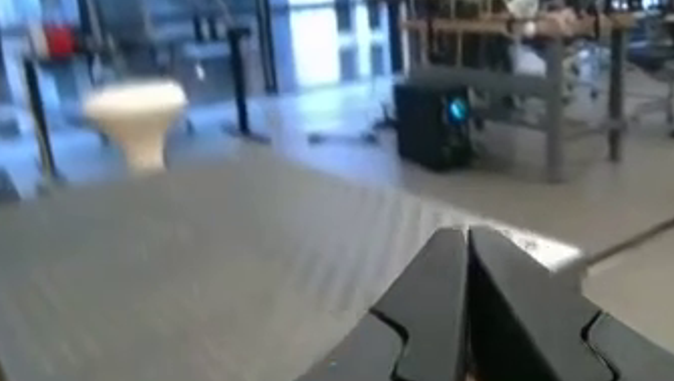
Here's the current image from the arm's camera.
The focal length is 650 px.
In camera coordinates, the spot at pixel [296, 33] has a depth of 493.5 cm.
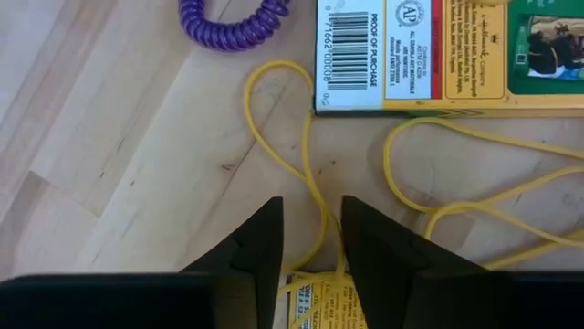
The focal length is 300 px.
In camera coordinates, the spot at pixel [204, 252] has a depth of 12.3 cm.
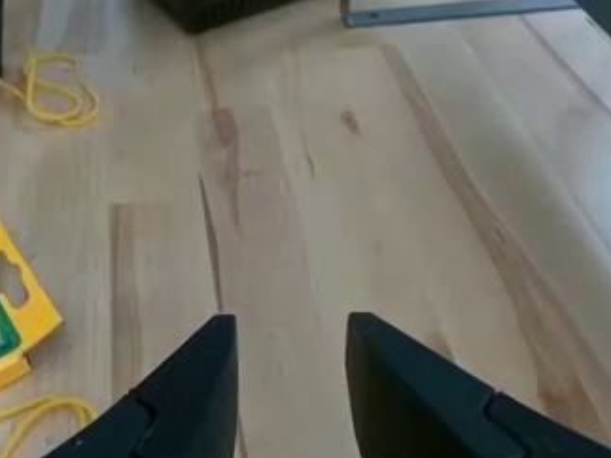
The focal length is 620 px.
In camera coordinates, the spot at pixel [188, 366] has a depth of 8.1 cm.
